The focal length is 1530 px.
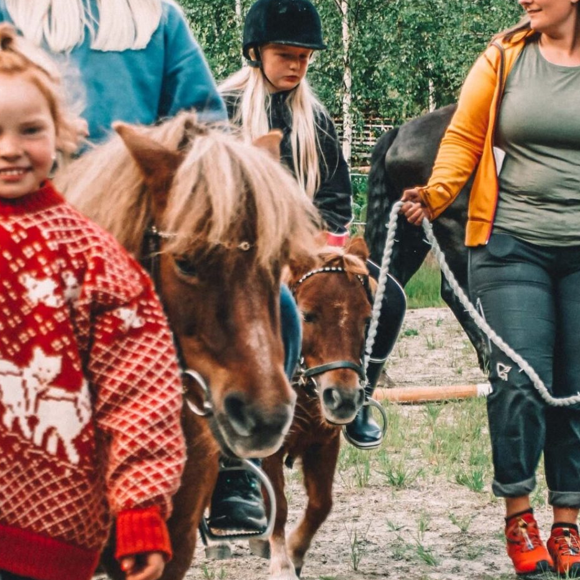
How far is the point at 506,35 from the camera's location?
6.34m

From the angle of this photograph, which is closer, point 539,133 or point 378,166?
point 539,133

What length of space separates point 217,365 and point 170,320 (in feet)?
0.55

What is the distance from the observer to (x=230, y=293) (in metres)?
3.28

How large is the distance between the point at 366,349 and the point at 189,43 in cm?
235

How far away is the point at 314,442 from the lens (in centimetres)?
609

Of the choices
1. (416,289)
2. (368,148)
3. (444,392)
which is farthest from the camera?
(368,148)

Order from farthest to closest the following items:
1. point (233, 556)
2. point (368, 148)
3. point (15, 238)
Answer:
point (368, 148), point (233, 556), point (15, 238)

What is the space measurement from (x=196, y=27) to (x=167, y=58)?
103 ft

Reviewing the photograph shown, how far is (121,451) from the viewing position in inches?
107

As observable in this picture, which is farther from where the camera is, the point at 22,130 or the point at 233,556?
the point at 233,556

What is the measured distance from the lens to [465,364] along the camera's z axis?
41.3 ft

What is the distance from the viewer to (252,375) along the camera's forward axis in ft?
10.5

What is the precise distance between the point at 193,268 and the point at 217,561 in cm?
357

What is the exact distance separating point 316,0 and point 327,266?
26.8m

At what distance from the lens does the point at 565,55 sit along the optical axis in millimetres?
6227

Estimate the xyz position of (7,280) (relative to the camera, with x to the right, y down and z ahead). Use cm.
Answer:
(-50, -2, 271)

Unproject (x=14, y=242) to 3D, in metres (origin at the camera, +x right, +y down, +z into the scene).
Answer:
(-0.49, -0.09, 2.74)

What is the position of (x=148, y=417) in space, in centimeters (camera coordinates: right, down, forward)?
(-25, 23, 274)

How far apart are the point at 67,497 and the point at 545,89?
12.7 ft

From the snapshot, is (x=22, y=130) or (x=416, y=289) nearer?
(x=22, y=130)

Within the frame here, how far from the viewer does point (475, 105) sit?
20.6ft

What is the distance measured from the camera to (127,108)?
12.6ft
